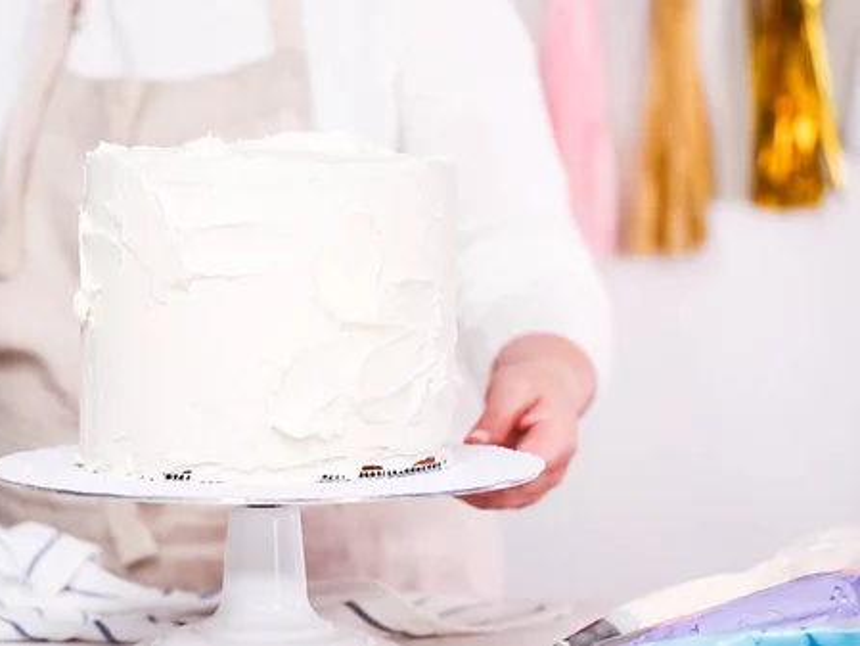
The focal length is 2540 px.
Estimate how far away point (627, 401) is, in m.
1.749
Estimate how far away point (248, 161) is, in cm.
134.2
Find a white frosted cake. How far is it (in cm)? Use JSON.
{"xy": [267, 311], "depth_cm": 133.9}
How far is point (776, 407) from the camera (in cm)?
173.9
